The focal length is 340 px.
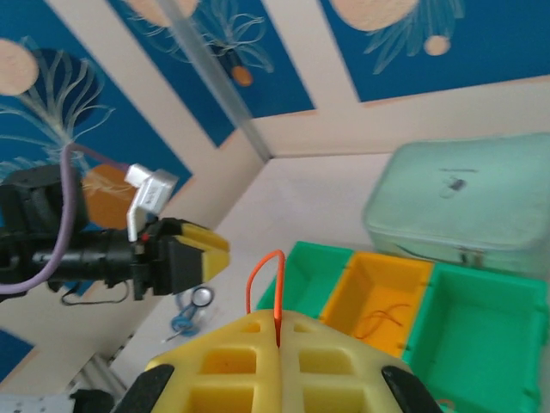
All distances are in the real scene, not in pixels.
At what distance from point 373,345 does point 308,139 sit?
61.0 centimetres

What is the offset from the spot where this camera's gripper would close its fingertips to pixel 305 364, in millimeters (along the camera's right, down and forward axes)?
(5, 0, -23)

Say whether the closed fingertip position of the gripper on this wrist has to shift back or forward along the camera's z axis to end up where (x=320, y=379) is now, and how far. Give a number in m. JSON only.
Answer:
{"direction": "back", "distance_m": 0.034}

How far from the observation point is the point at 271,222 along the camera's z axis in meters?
0.831

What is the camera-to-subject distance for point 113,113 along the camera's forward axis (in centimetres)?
78.9

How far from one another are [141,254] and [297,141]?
71.7 centimetres

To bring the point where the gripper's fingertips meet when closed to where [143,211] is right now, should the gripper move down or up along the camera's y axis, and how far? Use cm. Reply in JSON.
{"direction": "up", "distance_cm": 2.9}

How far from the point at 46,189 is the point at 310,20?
58.7 centimetres

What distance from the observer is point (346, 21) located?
63.5 centimetres

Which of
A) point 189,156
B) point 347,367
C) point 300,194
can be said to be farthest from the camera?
point 189,156

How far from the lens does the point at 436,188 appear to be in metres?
0.524

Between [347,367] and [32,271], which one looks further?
[32,271]

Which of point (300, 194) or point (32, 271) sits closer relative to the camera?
point (32, 271)

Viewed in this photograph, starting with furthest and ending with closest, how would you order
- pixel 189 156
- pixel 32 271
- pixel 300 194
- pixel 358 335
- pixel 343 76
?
pixel 189 156, pixel 300 194, pixel 343 76, pixel 358 335, pixel 32 271

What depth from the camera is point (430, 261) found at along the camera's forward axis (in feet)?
1.615

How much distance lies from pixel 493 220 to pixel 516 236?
3.7cm

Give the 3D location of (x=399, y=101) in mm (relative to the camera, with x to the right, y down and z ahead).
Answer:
(263, -218, 702)

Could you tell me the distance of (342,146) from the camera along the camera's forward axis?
898 millimetres

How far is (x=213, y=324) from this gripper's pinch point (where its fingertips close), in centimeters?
63.7

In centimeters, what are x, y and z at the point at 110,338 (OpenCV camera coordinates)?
(-40.2, 32.6, 82.7)

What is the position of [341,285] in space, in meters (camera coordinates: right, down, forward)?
(0.101, 0.116, 0.498)

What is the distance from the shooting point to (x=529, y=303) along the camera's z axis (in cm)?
38.0

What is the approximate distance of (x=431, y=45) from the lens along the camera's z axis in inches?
22.92

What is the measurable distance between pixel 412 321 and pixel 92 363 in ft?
2.435

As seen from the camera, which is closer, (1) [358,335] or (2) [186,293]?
(1) [358,335]

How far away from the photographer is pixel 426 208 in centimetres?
50.8

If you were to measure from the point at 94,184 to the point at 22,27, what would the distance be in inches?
13.05
